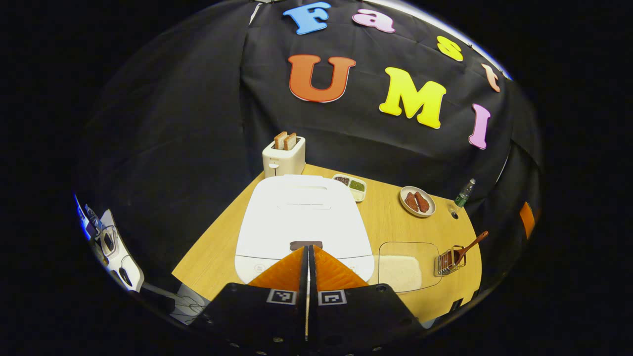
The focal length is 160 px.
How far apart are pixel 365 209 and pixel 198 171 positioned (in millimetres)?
781

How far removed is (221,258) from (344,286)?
0.390 metres

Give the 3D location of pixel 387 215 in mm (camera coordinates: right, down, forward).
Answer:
(261, 144, 516)

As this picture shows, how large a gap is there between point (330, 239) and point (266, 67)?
2.648ft

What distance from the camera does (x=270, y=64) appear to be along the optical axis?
0.520 metres

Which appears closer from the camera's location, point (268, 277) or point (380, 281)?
point (268, 277)

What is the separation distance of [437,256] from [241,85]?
45.78 inches

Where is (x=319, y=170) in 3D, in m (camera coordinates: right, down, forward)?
(0.016, -0.054, 0.723)

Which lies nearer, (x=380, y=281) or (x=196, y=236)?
(x=380, y=281)

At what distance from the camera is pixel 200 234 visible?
2.410ft

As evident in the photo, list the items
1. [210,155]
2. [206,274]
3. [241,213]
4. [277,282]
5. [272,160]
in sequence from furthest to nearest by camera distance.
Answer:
[210,155], [272,160], [241,213], [206,274], [277,282]

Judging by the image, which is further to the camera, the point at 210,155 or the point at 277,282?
the point at 210,155

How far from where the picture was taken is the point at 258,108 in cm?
67.6

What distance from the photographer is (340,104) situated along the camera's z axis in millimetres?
621

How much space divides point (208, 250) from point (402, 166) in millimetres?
897

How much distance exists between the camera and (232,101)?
0.594m

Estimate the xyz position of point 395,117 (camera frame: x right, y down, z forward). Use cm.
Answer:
(36.6, -32.8, 60.0)

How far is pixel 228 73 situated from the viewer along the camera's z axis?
1.586 feet

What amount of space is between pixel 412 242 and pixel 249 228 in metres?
0.486

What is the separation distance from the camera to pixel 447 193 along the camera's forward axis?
27.87 inches

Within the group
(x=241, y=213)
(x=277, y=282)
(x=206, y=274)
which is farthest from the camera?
(x=241, y=213)

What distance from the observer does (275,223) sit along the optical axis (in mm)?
248

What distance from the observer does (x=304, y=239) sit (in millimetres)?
229
